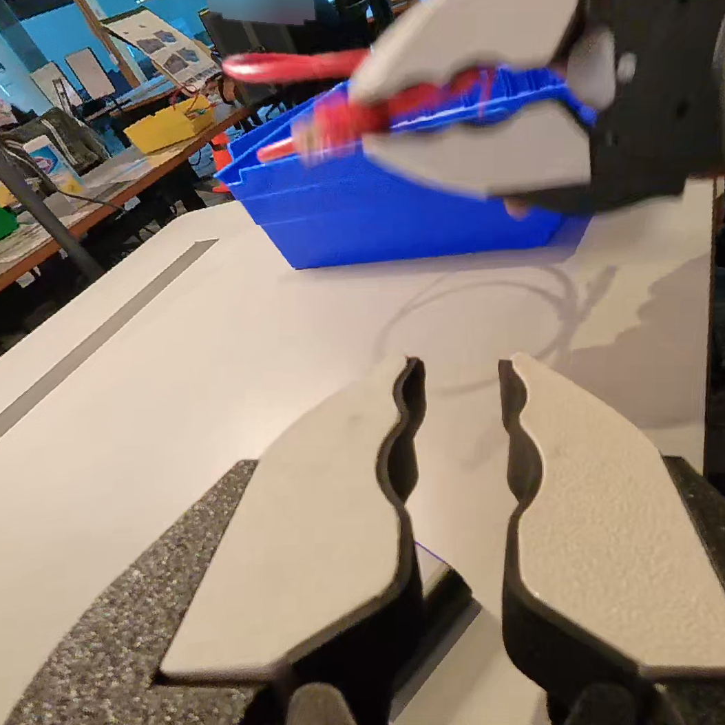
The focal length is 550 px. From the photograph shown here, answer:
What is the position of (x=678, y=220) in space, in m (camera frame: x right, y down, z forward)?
(0.215, -0.097, 0.350)

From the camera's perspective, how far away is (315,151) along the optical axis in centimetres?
22.1

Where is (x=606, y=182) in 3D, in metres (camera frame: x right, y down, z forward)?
(0.090, -0.065, 0.194)

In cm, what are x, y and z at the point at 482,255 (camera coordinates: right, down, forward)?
(9.8, -8.3, 43.0)

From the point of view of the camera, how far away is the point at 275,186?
19.35 inches

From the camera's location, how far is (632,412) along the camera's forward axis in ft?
0.80

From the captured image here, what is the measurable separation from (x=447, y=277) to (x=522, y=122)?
0.761 ft

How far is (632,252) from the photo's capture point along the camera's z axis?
344 millimetres

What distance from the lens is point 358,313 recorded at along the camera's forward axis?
17.48 inches

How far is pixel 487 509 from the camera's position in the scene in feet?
0.80

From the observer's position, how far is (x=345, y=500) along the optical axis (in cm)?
8.6

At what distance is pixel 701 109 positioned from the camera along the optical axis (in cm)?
16.8

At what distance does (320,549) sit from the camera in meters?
0.08
